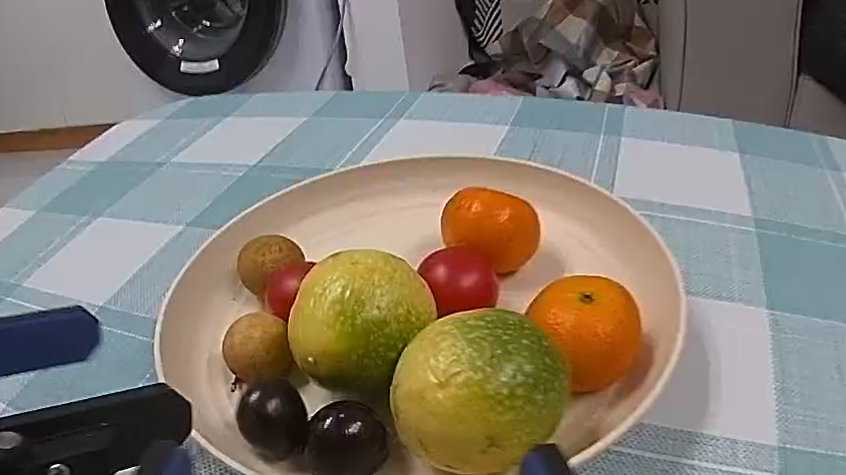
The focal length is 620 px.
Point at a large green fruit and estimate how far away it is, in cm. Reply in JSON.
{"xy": [479, 387], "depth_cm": 16.6}
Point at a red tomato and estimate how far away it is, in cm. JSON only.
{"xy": [463, 283], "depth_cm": 22.7}
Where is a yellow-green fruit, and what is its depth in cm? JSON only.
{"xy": [257, 355], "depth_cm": 22.3}
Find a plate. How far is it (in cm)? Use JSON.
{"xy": [374, 205], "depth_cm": 32.1}
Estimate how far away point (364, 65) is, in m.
1.328
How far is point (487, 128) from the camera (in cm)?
41.1
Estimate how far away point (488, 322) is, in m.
0.177
